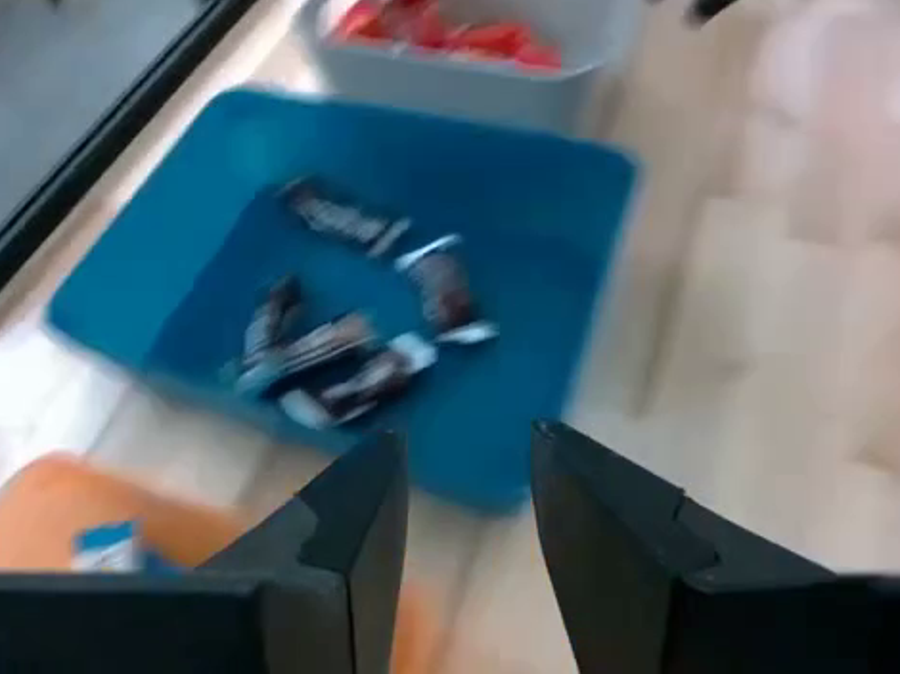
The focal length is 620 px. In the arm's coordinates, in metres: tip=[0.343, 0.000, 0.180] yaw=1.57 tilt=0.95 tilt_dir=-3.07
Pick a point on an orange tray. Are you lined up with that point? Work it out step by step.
Orange tray: at (25, 550)
Spot straight below the gripper: (485, 624)
Offset right in the image: about -0.193 m
Offset up in the image: about 0.026 m
Image right, in the arm's axes = (cos(yaw), sin(yaw)) = (cos(1.57), sin(1.57)) = (0.001, 1.000)
Image up, in the arm's axes = (-sin(yaw), cos(yaw)) = (-1.000, 0.001)
Move = offset right * image right + offset up * image up = -0.193 * (0.001, 1.000) + 0.026 * (-1.000, 0.001) = (-0.026, -0.193) m
New position = tip + move = (0.343, 0.000) + (-0.026, -0.193) = (0.317, -0.193) m
Distance to move = sqrt((-0.026)^2 + (-0.193)^2) = 0.195 m
Lined up (within 0.02 m)? 0.195 >= 0.02, so no
